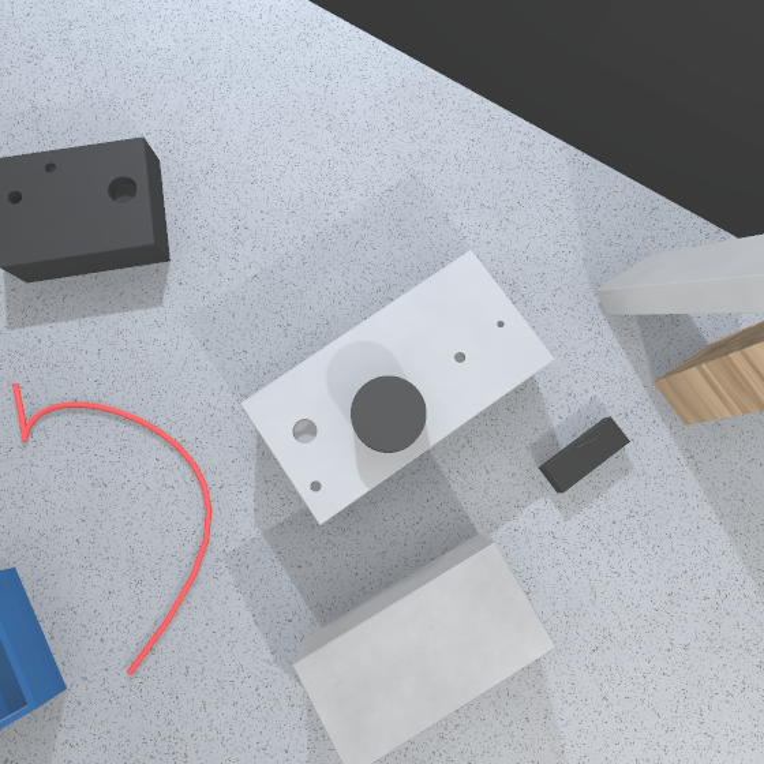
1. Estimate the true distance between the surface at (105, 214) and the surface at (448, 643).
34.8 centimeters
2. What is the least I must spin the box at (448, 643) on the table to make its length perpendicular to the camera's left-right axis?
59°
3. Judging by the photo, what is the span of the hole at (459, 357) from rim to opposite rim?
0.7 centimeters
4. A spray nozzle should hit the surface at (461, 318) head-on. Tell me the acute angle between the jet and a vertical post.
0°
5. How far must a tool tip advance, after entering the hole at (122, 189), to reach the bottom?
0.9 centimeters
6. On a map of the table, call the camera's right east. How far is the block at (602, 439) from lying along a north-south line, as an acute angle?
53°
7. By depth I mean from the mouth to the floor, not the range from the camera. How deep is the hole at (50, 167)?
0.5 centimeters
